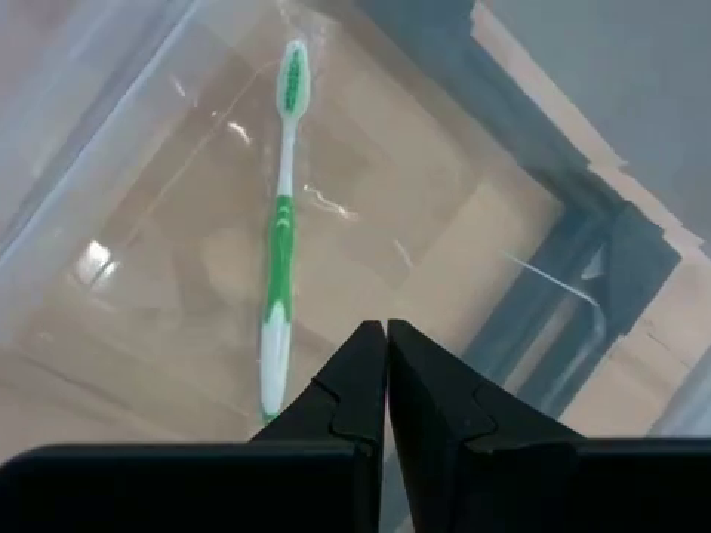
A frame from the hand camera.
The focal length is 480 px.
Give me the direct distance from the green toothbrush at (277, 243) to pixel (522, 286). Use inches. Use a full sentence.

The vector from the green toothbrush at (277, 243) to pixel (522, 286) has a length of 6.0 inches.

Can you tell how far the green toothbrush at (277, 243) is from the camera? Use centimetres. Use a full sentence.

The green toothbrush at (277, 243) sits 22.9 centimetres from the camera.

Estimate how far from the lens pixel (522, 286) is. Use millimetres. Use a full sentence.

Looking through the camera, pixel (522, 286) is about 291 millimetres away.

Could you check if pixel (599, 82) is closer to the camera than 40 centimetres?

yes

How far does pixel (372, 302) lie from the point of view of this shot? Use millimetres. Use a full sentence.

Seen from the camera, pixel (372, 302) lies at a depth of 261 millimetres.

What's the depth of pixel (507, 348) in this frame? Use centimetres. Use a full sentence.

Pixel (507, 348) is at a depth of 29.8 centimetres.

